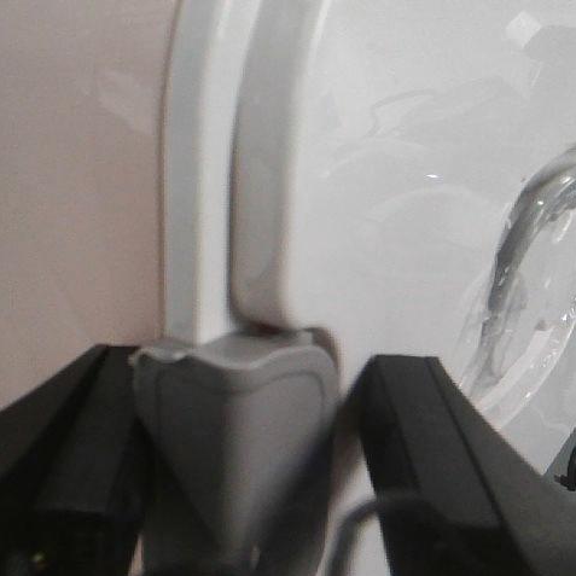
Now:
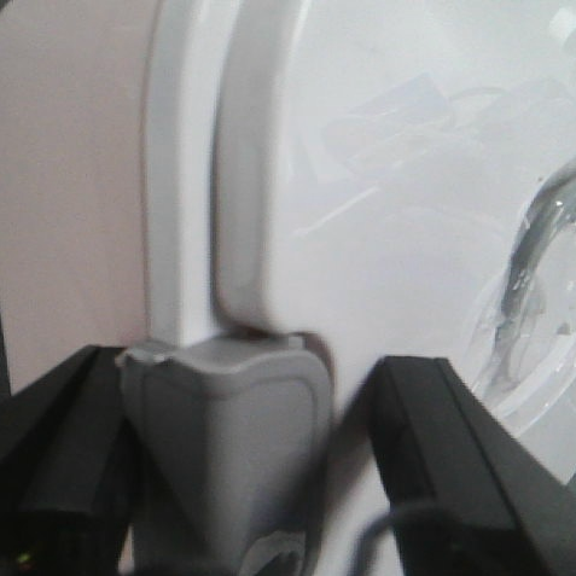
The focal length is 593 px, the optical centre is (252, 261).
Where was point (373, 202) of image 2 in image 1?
[375, 200]
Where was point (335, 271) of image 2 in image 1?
[340, 268]
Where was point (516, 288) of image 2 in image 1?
[501, 284]
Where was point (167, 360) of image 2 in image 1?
[186, 357]
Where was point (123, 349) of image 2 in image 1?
[137, 348]
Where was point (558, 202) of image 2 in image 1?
[540, 201]
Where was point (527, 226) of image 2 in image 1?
[509, 225]
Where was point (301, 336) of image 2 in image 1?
[311, 332]
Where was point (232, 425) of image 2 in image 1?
[249, 419]
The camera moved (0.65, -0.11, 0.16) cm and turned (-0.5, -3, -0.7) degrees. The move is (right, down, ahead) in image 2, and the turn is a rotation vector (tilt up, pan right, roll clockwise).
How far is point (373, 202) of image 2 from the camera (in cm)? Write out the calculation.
In image 1: (375, 200)
Lens distortion: small
Corrected for the turn = (375, 200) rotated by (0.5, 3, 0.7) degrees = (409, 196)
Parallax in x = 409 - 373 = 36 px
Pixels from centre = 409 - 252 = 157 px
Depth = (focal length * move right - pixels from centre * move ahead) / parallax = (593 * 0.65 - 157 * 0.16) / 36 = (385.45 - 25.12) / 36 = 360.33 / 36 = 10.0 cm
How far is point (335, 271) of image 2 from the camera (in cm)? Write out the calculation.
In image 1: (340, 268)
Lens distortion: small
Corrected for the turn = (340, 268) rotated by (0.5, 3, 0.7) degrees = (372, 264)
Parallax in x = 372 - 335 = 37 px
Pixels from centre = 372 - 252 = 120 px
Depth = (focal length * move right - pixels from centre * move ahead) / parallax = (593 * 0.65 - 120 * 0.16) / 37 = (385.45 - 19.2) / 37 = 366.25 / 37 = 9.9 cm
